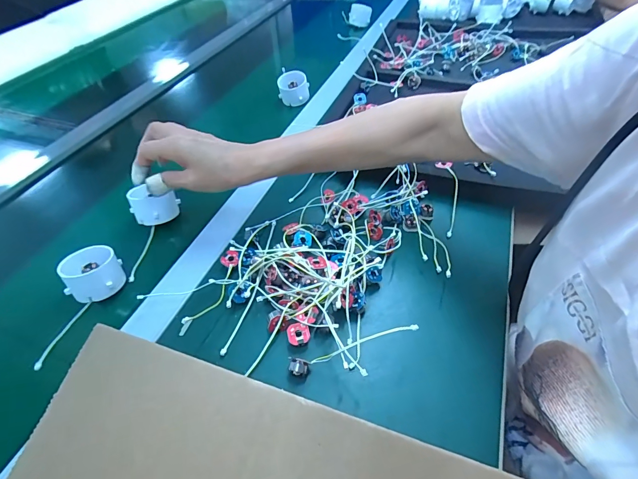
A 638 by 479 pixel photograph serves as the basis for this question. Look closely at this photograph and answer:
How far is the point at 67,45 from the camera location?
3.810 ft

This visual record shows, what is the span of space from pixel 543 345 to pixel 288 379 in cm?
19.6

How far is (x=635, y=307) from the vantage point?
0.178 metres

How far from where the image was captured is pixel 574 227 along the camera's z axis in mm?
228

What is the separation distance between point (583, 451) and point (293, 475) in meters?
0.164

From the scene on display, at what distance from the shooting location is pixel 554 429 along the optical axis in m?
0.217

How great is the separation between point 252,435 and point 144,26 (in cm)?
127.9

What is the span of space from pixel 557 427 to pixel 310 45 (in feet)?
3.545

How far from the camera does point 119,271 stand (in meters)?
0.375

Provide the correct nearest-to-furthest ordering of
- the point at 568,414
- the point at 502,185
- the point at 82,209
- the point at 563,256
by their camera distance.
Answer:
the point at 568,414 < the point at 563,256 < the point at 502,185 < the point at 82,209

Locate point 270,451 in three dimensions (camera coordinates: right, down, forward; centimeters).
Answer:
(-2.9, 12.7, 21.2)

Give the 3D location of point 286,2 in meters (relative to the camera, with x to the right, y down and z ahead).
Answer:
(-0.101, -0.732, 1.087)

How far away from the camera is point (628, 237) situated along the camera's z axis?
18.9cm

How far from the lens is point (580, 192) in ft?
0.754

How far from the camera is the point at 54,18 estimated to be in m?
1.062

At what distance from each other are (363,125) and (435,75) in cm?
36.9

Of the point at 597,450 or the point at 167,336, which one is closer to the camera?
the point at 597,450

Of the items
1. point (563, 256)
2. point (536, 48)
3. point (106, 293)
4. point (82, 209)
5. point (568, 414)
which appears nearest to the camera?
point (568, 414)

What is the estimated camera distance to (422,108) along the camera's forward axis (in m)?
0.346

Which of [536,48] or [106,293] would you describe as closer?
[106,293]

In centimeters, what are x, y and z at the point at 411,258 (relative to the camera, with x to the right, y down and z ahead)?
(10.0, 2.1, 37.9)

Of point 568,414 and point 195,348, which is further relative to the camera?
point 195,348

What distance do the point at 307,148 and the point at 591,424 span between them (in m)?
0.298
